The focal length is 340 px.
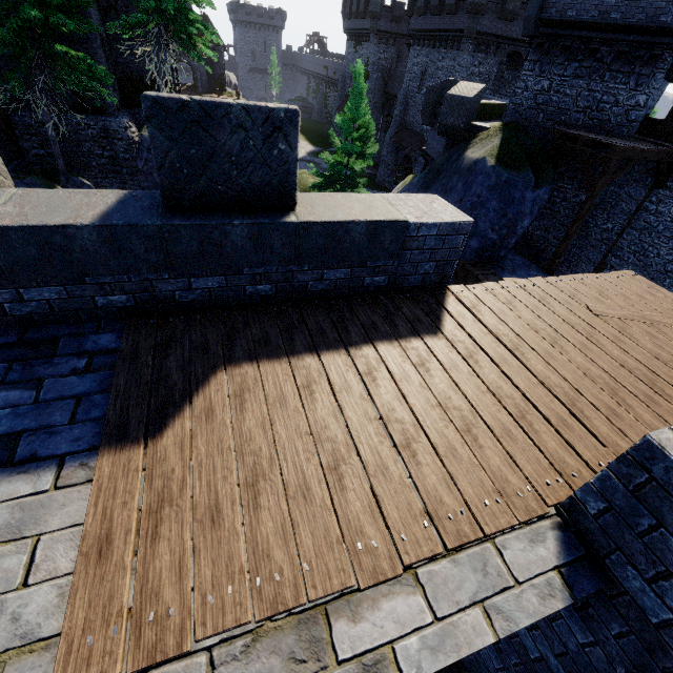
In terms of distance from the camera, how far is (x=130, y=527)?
214cm

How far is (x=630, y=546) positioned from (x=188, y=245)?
4.21 m

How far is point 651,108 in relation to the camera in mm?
14938

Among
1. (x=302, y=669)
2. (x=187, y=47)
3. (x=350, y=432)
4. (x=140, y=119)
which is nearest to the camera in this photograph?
(x=302, y=669)

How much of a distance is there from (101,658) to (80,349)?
253 centimetres

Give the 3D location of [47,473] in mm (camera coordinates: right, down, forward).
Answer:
(-2022, 961, 2357)

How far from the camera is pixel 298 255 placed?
3.86 metres

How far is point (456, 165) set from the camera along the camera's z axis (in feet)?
52.2

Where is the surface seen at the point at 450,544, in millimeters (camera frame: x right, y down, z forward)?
(775, 1412, 2287)

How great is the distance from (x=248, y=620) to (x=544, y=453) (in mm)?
2595

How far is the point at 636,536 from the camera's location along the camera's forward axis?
205 cm

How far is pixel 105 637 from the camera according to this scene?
1750 mm

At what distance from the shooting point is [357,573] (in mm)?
2094

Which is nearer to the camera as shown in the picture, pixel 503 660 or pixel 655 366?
pixel 503 660

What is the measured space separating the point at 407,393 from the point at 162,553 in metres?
2.27

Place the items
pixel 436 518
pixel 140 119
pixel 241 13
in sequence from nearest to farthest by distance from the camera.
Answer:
pixel 436 518
pixel 140 119
pixel 241 13

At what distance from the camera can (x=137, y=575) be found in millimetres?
1961

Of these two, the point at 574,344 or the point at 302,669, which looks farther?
the point at 574,344

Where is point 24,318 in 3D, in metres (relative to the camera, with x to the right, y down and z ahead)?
(-3.12, -0.18, 3.37)

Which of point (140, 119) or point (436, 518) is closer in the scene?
point (436, 518)

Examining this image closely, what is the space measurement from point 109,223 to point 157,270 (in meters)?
0.58

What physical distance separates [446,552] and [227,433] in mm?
1817

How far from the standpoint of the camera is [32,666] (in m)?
1.68
